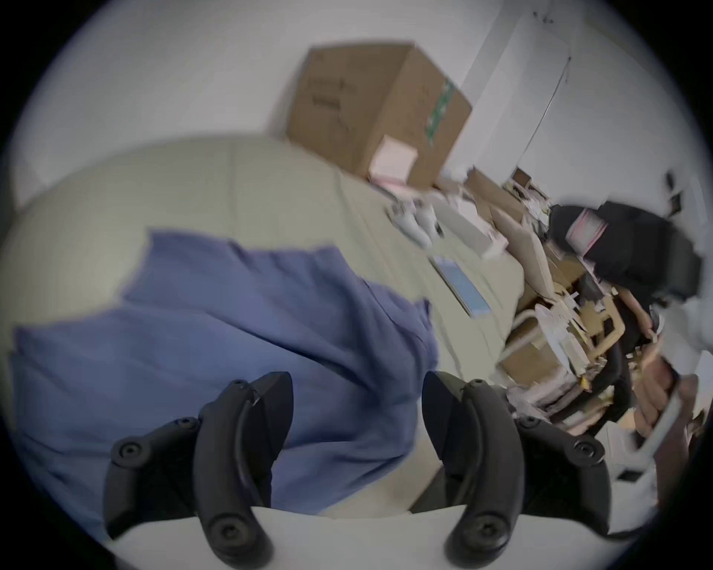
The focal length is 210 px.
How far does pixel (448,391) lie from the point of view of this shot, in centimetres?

8.6 cm.

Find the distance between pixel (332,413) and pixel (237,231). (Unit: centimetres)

25.7 cm.

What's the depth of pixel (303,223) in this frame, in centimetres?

32.9 cm.

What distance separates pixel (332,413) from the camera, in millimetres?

148 mm.

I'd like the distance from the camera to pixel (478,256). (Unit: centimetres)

53.8 cm.

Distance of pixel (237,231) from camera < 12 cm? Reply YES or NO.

NO.

